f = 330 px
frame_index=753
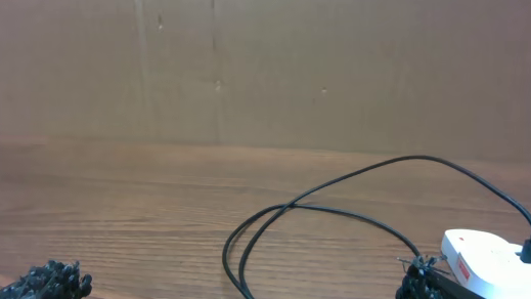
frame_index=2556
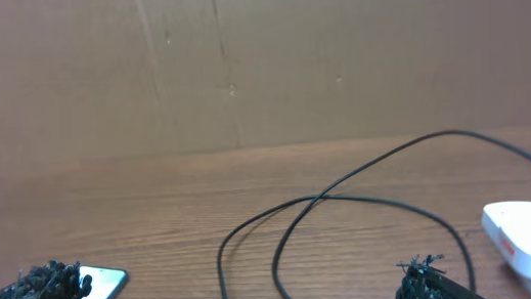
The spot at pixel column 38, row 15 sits 24 inches from the camera.
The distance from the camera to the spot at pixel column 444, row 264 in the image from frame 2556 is 13 inches.
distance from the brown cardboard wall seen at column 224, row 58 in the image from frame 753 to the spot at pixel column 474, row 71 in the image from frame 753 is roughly 16 inches
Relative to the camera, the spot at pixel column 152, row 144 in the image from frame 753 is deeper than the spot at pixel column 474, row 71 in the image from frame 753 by 4 inches.
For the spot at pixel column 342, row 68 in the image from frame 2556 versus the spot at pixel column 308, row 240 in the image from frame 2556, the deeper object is the spot at pixel column 342, row 68 in the image from frame 2556.
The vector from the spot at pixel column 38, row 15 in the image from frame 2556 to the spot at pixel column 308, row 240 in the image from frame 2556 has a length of 26 inches.
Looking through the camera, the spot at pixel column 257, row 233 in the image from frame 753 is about 16 inches away.
